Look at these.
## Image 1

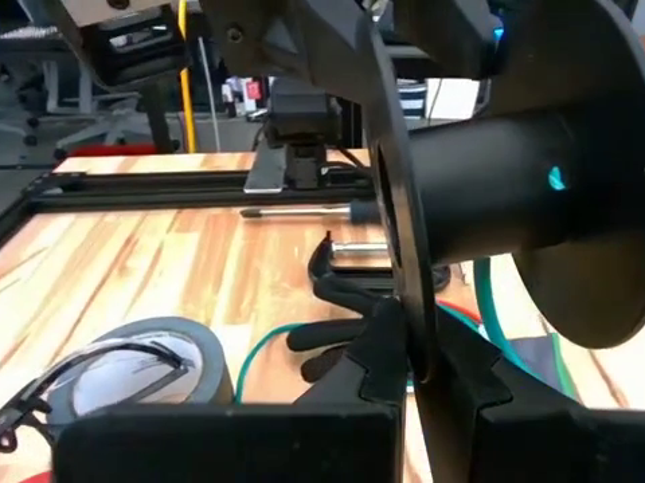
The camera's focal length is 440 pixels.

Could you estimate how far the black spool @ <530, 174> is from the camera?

It's about 89 mm away.

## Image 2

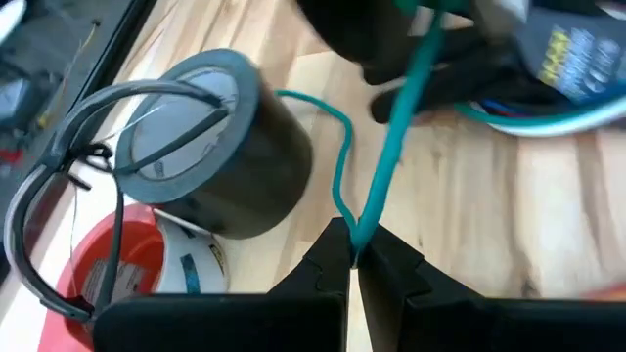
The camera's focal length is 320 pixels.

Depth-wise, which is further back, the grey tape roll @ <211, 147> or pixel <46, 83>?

That's pixel <46, 83>.

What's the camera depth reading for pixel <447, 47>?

It's about 179 mm away.

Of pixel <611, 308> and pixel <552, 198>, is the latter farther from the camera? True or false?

true

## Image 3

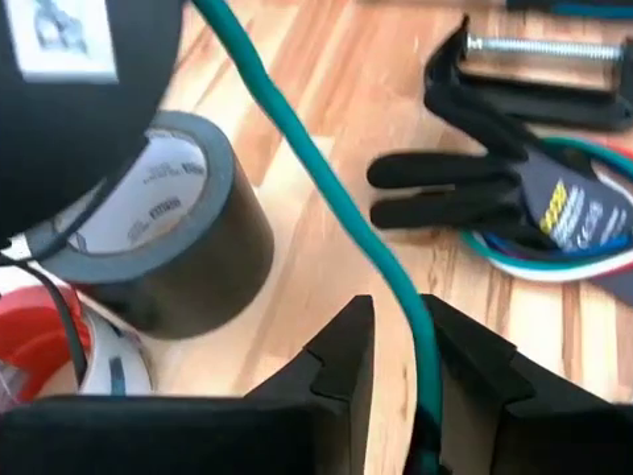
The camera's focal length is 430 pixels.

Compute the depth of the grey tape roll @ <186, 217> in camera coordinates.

That's 198 mm.

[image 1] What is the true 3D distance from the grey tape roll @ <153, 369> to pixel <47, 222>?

Close to 404 mm.

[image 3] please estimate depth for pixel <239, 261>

It's about 226 mm away.

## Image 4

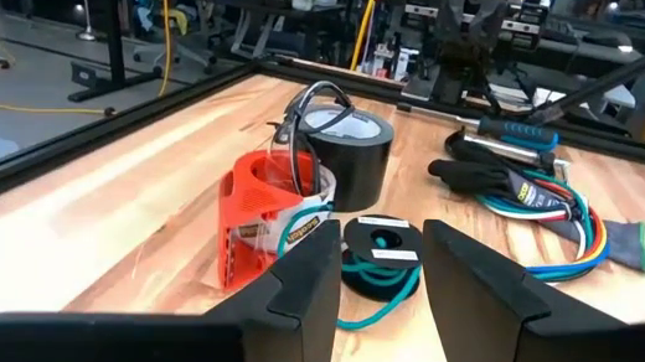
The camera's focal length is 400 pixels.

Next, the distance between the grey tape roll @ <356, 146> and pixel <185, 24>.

That's roughly 3323 mm.

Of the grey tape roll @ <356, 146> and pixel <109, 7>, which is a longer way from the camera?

Pixel <109, 7> is farther.

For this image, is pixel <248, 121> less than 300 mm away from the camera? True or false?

false

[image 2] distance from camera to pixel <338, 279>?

The depth is 64 mm.

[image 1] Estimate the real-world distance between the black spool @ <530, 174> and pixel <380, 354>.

Roughly 50 mm.

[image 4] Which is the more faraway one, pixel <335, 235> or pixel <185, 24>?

I think pixel <185, 24>.

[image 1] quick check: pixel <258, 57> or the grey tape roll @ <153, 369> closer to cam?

Pixel <258, 57> sits closer.

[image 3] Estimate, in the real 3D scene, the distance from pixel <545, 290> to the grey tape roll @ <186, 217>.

Straight line: 188 mm.

